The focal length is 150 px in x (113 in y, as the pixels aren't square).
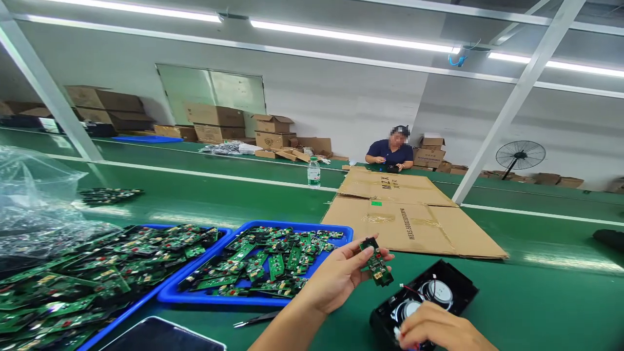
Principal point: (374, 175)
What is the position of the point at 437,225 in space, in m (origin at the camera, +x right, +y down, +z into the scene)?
(0.261, 0.278, 0.645)

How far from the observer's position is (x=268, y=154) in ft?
4.515

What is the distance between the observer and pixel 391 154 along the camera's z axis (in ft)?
5.302

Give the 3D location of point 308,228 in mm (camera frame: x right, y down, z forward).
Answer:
(-224, 237, 518)

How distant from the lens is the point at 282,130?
10.797 feet

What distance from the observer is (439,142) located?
3397 millimetres

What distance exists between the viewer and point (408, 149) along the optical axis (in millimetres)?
1737

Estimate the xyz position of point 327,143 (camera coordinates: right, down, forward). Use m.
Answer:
(-1.074, -0.948, 3.459)

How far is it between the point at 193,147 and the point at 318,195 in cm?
149.0

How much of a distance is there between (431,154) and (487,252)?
317.2 cm

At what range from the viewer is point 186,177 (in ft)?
2.722

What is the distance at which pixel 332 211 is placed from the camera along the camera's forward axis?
650 millimetres

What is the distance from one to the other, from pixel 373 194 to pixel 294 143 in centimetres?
328.6

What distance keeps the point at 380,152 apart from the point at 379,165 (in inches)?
9.50

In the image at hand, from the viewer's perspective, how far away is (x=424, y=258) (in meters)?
0.417

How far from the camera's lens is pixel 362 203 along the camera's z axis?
74.3 cm

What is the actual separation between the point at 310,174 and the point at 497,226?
985 mm
